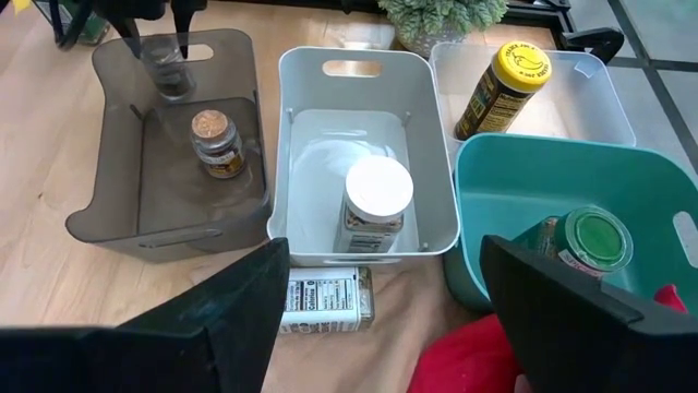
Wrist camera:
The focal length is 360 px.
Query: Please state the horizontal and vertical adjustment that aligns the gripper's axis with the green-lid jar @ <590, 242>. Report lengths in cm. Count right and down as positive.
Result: (14.6, 5.2)
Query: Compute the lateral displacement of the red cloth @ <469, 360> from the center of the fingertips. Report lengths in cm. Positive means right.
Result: 7.9
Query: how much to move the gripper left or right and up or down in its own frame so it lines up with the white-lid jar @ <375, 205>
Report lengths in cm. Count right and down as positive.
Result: (0.7, 2.9)
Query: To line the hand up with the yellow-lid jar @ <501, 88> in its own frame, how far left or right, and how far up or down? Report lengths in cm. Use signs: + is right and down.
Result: (12.4, -3.6)
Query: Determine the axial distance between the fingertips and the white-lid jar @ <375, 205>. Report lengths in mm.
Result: 115
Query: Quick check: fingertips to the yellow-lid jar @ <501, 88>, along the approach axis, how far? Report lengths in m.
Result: 0.228
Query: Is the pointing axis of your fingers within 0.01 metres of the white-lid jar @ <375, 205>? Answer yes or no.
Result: No
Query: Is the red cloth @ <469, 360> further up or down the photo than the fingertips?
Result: Down
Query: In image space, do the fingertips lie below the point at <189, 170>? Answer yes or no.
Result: Yes
